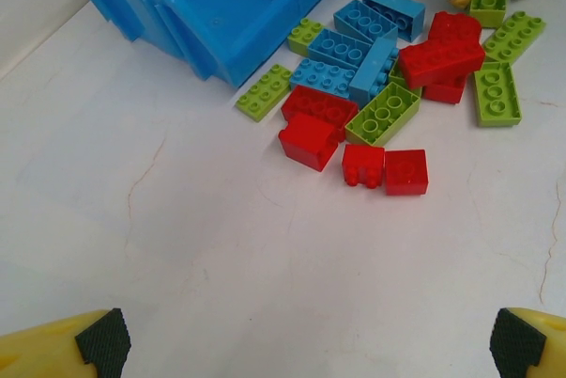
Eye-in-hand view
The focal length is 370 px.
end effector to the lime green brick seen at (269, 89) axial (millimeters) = 310
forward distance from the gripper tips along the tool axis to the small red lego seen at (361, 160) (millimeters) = 205
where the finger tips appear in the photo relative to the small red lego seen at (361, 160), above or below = below
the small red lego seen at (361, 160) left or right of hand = right
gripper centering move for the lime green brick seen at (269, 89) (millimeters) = left by 35 / up by 2
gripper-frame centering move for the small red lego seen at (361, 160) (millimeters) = right by 45 / down by 33
